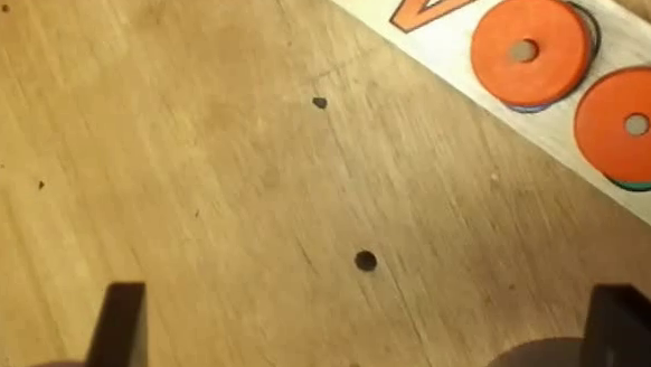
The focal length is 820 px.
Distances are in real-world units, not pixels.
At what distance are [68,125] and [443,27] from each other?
0.640 ft

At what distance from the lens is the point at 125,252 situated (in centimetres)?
40.0

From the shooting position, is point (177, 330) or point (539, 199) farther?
point (177, 330)

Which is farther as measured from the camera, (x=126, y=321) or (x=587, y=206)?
(x=587, y=206)

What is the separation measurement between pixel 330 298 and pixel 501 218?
0.081m

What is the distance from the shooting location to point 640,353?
14.9cm

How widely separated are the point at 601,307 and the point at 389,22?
0.596ft

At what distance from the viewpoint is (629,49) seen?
11.53 inches

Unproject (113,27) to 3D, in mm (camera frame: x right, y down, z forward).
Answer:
(-101, -75, 384)

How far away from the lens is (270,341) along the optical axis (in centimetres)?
37.6

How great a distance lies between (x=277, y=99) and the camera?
35.8cm

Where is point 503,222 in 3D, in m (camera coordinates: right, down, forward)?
(0.068, 0.015, 0.330)

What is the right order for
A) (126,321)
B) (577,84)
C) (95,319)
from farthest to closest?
(95,319) > (577,84) > (126,321)

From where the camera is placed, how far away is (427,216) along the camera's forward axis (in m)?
0.341

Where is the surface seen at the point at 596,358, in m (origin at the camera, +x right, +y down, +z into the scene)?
(0.051, 0.034, 0.166)

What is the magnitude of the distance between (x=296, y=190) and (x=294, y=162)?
0.012 meters

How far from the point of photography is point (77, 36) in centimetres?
39.2

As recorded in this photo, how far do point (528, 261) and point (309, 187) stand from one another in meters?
0.094

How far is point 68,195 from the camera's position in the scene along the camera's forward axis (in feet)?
1.338

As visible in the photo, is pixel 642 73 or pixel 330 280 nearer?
pixel 642 73

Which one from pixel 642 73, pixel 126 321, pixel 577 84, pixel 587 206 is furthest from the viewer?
pixel 587 206

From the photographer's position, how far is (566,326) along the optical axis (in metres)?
0.327

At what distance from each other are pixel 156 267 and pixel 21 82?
0.395 feet
